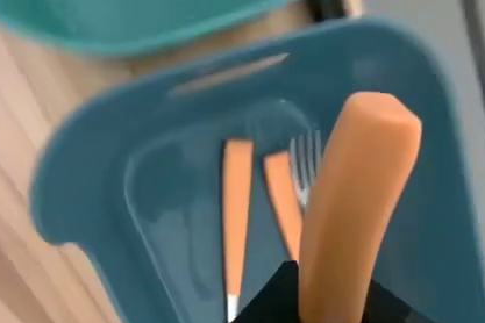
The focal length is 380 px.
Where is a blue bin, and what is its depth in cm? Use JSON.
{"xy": [126, 189], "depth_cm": 24.3}
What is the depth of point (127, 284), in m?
0.210
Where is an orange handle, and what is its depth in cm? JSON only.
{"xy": [371, 152], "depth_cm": 5.8}
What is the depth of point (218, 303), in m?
0.279
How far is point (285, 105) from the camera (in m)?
0.266
